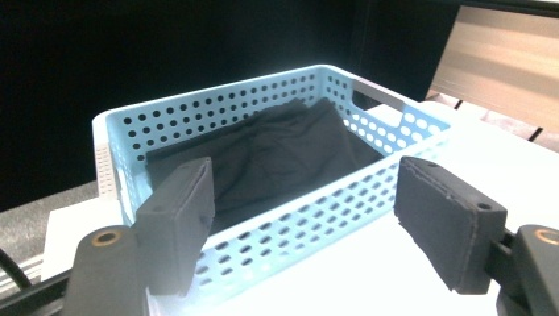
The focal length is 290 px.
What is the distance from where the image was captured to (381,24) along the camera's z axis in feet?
3.217

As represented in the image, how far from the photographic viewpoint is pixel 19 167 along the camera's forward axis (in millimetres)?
1008

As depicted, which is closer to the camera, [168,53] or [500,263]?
[500,263]

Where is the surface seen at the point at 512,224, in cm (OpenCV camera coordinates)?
(22.1, 6.2, 26.8)

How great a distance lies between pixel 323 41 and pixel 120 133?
97.8cm

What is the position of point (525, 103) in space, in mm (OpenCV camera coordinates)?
(1035, -232, 1189)

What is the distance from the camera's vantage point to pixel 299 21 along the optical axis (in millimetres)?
1029

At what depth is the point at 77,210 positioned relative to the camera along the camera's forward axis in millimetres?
298

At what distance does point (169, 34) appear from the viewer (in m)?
0.892

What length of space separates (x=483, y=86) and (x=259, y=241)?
4.896 ft

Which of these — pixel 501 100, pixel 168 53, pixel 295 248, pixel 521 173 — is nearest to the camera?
pixel 295 248

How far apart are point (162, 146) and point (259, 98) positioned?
130 mm

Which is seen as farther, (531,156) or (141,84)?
(141,84)

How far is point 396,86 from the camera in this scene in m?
1.166

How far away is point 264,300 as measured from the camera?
218 millimetres

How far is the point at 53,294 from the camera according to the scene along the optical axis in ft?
0.198

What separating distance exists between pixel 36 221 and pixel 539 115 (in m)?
2.199

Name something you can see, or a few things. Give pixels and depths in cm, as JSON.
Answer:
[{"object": "basket", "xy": [277, 223], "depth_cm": 19.1}]
